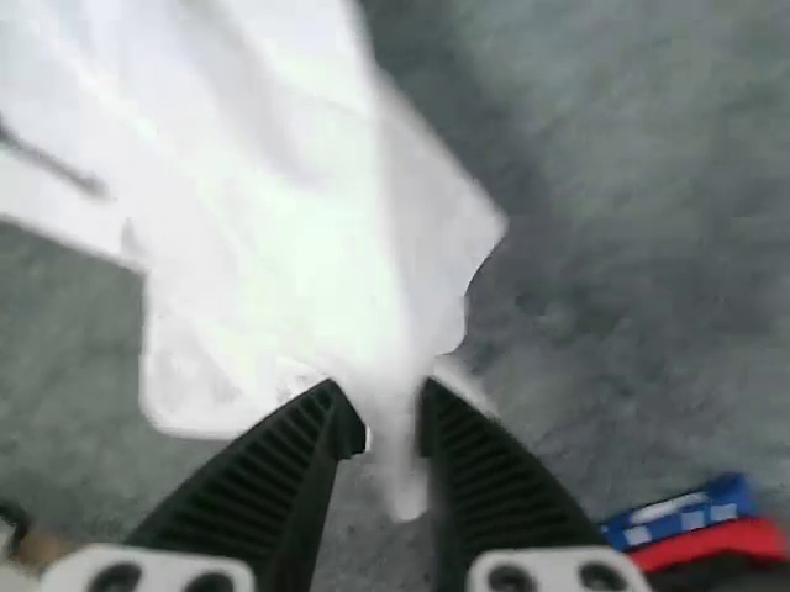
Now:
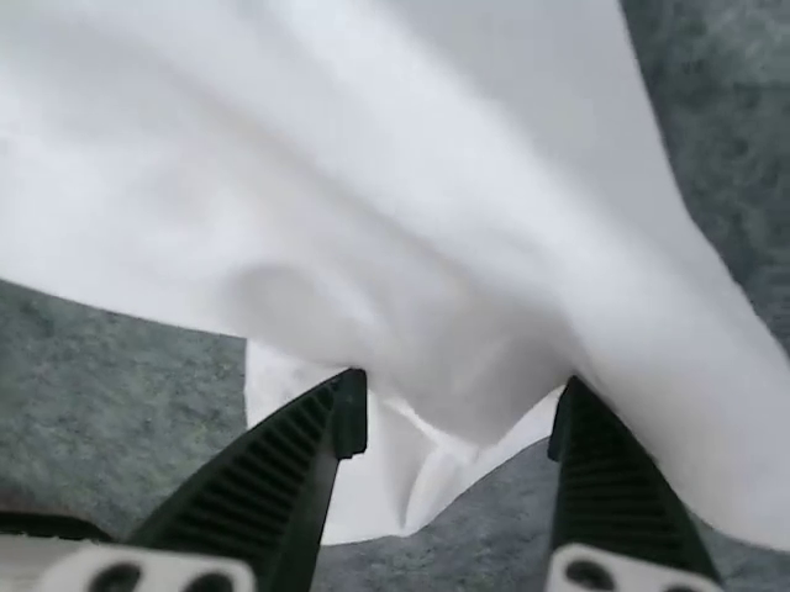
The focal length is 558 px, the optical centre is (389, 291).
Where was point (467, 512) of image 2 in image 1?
hidden
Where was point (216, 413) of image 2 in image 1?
[123, 343]
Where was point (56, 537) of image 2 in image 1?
out of view
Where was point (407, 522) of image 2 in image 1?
hidden
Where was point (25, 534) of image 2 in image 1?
out of view
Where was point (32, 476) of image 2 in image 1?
out of view
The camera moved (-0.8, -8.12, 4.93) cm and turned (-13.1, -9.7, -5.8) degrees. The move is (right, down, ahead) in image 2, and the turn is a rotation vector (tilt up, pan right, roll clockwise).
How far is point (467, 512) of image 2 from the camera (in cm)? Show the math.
Match in image 1: hidden, so can't triangulate
Depth by eye ≈ 19.7 cm
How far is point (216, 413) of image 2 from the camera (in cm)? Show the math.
Match in image 1: (123, 343)
Lens distortion: small
With the camera's turn undone = (123, 343) rotated by (13.1, 9.7, 5.8) degrees = (232, 194)
Disparity in y = 194 − 413 = -219 px
Pixels from centre = 194 − 291 = -97 px
Depth = (focal length × move down − pixels from centre × move ahead) / disparity = (558 × (-8.12) − (-97) × 4.93) / (-219) = (-4530.96 − (-478.21)) / (-219) = -4052.75 / (-219) = 18.5 cm
